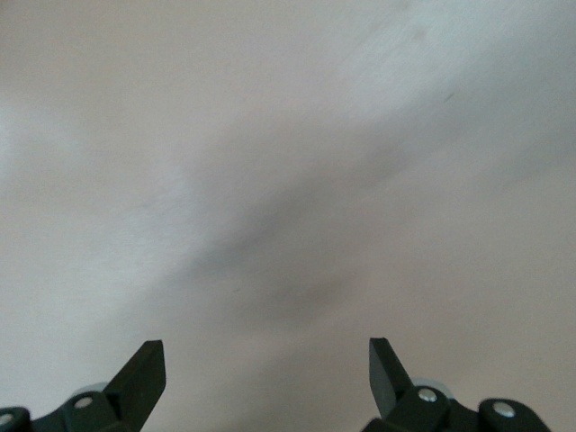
* **nearer the camera, the surface at 151,329 or the surface at 216,14:** surface at 216,14
* **farther object (the surface at 124,153 | the surface at 146,319):** surface at 146,319
* **the surface at 84,190 depth from viewpoint (millimeters):** 299
